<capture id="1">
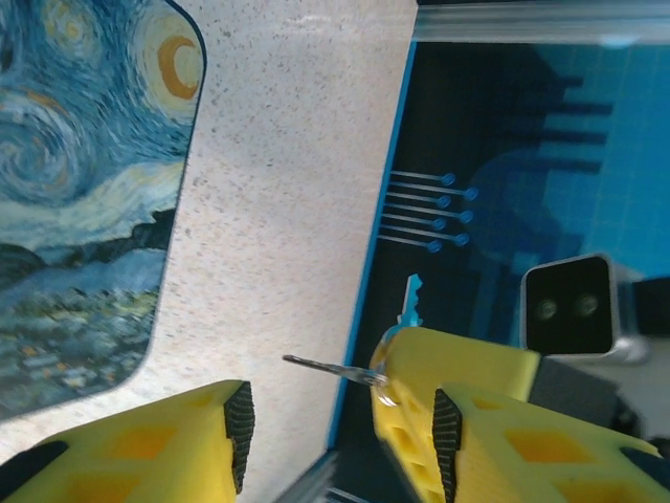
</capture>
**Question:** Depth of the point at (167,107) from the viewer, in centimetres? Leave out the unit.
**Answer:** 13.4

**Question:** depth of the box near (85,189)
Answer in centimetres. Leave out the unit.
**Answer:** 11.3

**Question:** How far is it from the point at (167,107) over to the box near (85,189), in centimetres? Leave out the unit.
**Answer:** 3.9

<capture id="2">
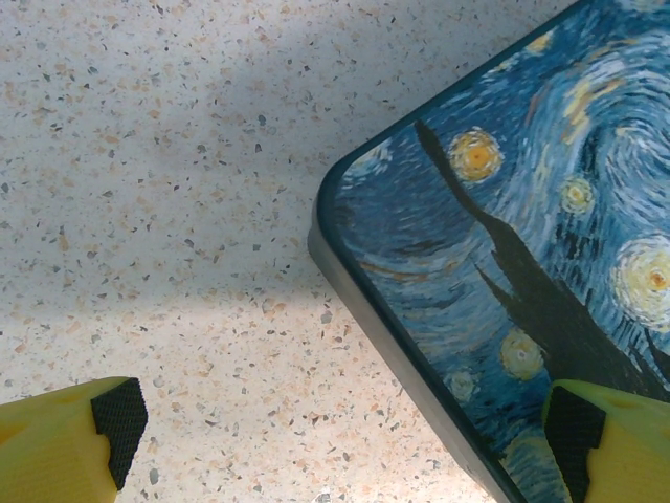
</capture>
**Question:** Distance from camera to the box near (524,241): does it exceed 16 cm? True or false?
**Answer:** False.

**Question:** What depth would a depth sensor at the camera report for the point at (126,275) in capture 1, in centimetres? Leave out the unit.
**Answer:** 13.2

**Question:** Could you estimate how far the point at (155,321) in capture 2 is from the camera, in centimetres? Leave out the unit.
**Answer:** 15.3

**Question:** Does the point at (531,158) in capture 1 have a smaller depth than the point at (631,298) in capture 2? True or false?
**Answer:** False.

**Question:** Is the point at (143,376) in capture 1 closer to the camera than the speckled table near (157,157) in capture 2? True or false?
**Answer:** False.

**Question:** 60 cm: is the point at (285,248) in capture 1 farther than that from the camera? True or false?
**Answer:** False.

